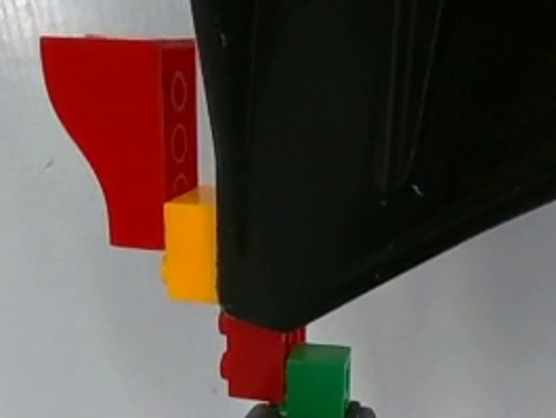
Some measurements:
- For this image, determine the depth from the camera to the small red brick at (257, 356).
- Approximately 0.133 m
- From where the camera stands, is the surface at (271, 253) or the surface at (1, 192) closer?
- The surface at (271, 253)
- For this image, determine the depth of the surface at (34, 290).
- Approximately 0.273 m
